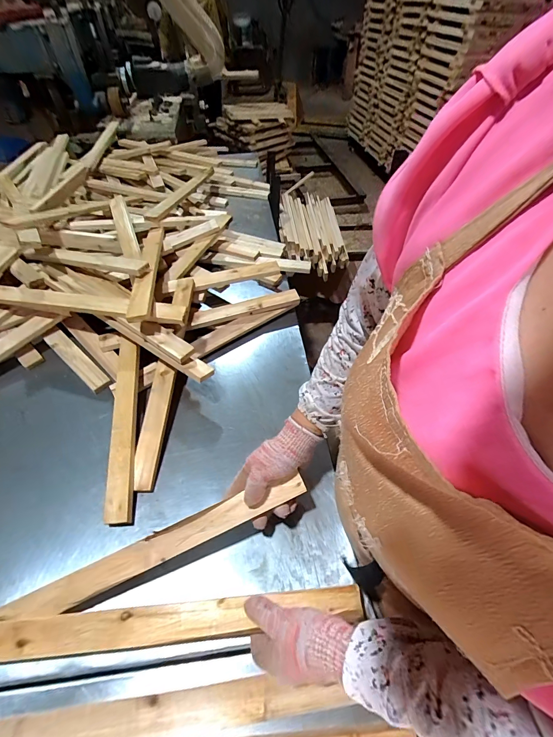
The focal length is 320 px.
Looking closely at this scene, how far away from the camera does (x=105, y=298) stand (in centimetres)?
67.9

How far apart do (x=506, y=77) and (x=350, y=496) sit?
317mm

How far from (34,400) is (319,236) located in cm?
119.7

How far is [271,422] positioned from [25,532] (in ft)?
1.456

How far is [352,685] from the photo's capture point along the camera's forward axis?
314 millimetres

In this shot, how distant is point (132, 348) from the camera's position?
0.687 metres

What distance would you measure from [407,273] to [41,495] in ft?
2.157

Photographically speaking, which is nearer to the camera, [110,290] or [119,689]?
[119,689]

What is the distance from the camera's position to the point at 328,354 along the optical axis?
453 millimetres

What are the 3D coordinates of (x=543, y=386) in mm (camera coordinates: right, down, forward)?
(122, 8, 145)

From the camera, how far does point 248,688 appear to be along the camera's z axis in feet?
1.285

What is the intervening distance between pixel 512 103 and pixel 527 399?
0.151 meters

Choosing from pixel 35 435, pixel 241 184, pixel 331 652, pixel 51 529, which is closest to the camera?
pixel 331 652

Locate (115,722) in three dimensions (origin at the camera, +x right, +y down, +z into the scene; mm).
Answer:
(-186, 410, 368)

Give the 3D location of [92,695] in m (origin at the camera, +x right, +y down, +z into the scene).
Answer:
(-0.227, 0.404, 0.391)

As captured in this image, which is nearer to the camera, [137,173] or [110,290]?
[110,290]

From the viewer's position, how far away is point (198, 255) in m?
0.904

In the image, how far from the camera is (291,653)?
1.134ft

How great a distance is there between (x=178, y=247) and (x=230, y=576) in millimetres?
818

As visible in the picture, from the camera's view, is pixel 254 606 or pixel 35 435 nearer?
pixel 254 606

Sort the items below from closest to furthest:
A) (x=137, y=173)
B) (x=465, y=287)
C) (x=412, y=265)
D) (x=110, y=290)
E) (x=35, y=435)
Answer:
1. (x=465, y=287)
2. (x=412, y=265)
3. (x=35, y=435)
4. (x=110, y=290)
5. (x=137, y=173)

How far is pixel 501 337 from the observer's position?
0.156 m

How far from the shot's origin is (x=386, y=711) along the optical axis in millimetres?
296
